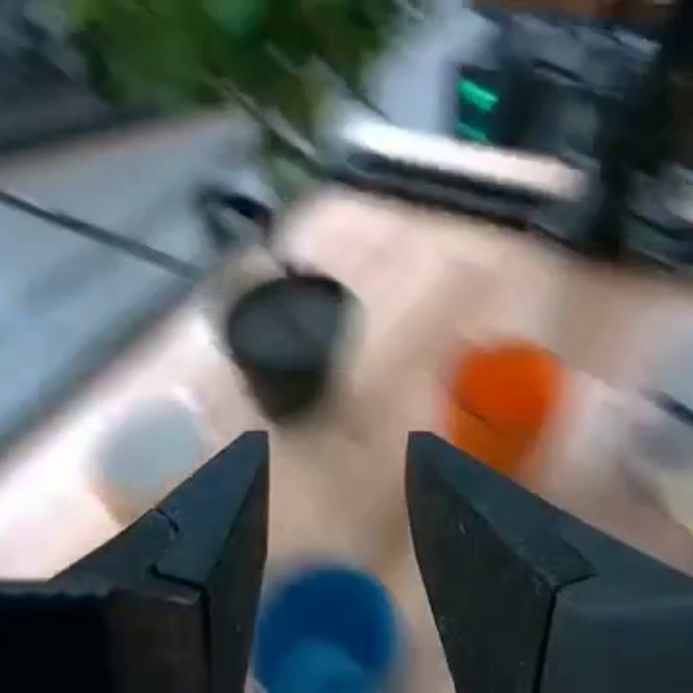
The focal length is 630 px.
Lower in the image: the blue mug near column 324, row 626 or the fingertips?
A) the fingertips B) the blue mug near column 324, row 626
B) the blue mug near column 324, row 626
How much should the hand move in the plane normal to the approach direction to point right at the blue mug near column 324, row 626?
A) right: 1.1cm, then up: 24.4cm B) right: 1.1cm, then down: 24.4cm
B) right: 1.1cm, then down: 24.4cm
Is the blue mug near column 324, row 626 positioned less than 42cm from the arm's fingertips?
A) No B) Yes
B) Yes
